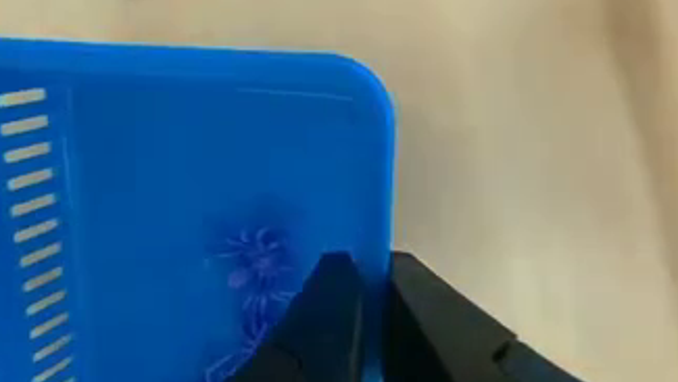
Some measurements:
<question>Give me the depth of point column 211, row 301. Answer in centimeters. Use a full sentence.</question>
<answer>The camera's distance to point column 211, row 301 comes out to 16.8 cm.</answer>
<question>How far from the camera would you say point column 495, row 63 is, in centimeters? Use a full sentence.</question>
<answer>The picture puts point column 495, row 63 at a depth of 15.7 cm.</answer>
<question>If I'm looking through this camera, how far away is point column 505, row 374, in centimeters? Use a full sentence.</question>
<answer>The distance between the lens and point column 505, row 374 is 6.9 cm.</answer>
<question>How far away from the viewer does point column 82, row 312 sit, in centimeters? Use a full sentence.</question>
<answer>The picture puts point column 82, row 312 at a depth of 17.3 cm.</answer>
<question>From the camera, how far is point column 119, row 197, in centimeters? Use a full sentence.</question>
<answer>The distance from the camera to point column 119, row 197 is 16.5 cm.</answer>
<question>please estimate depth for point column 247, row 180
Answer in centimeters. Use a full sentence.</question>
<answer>In this image, the depth of point column 247, row 180 is roughly 15.9 cm.</answer>
